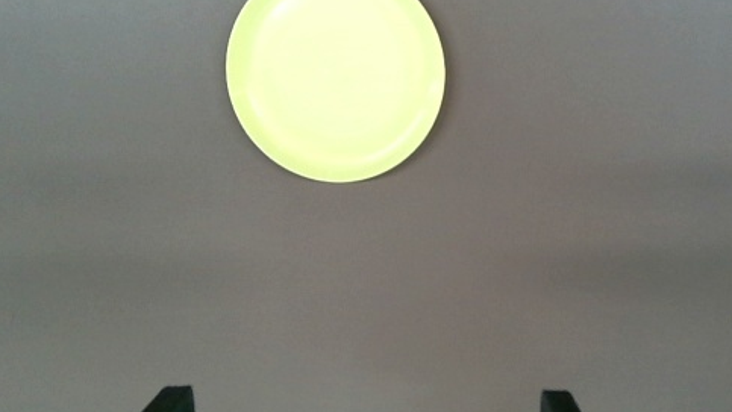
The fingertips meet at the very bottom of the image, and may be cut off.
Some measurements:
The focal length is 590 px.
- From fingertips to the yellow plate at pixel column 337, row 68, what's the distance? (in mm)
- about 380 millimetres
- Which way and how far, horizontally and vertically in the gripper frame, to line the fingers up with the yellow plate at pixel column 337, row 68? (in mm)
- 51 millimetres left; 125 millimetres up
